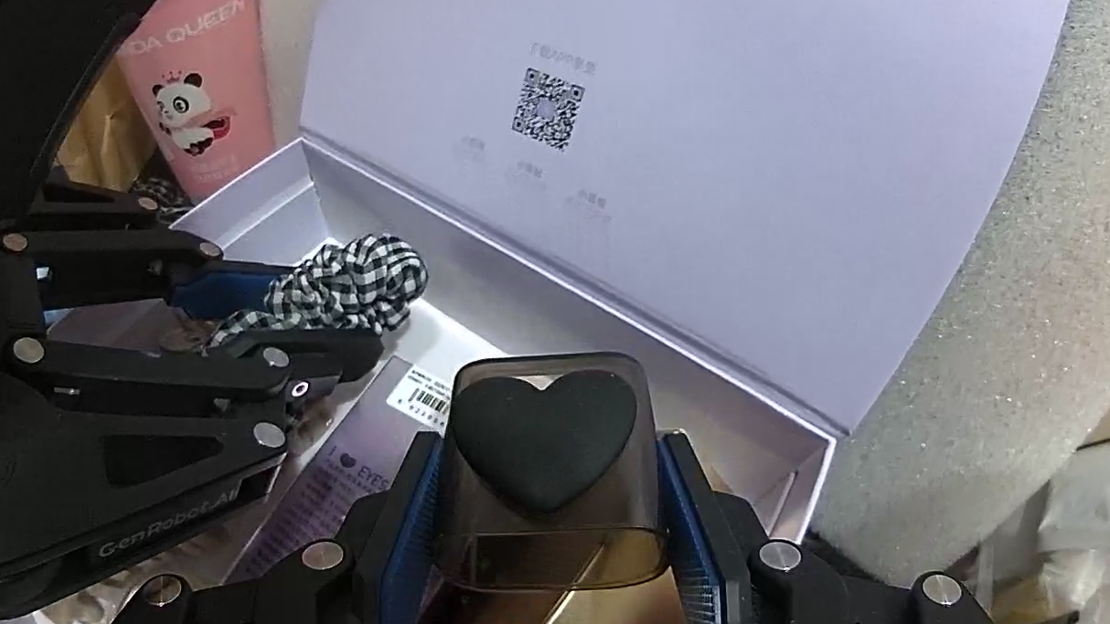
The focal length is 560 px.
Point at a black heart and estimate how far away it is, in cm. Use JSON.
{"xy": [540, 448], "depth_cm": 9.8}
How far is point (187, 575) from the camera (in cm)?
13.7
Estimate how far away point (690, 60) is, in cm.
12.3
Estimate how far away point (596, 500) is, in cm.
9.4
